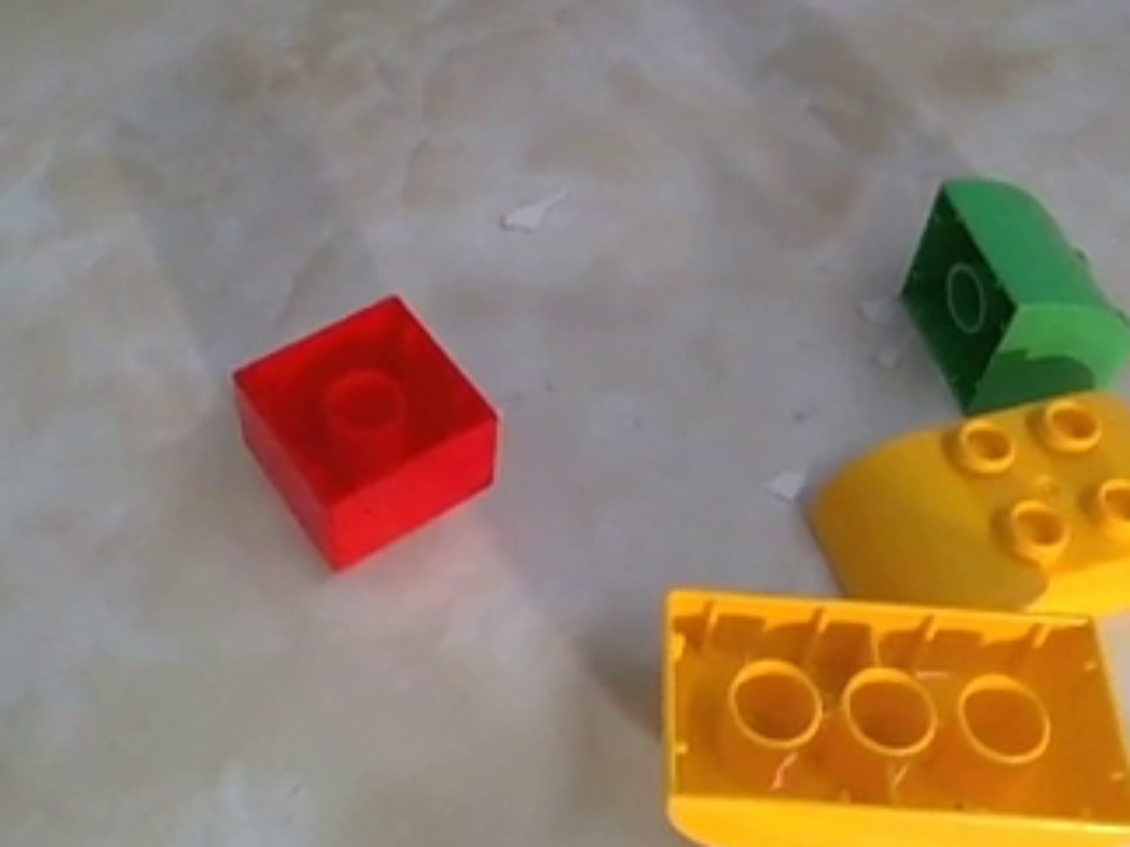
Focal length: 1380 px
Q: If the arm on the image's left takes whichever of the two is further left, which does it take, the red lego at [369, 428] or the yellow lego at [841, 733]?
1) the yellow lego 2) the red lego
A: 2) the red lego
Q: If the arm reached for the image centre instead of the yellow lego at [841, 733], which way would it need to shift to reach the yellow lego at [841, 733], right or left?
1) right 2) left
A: 1) right
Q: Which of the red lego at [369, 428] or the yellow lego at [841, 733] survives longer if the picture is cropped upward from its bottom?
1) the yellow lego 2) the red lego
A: 2) the red lego
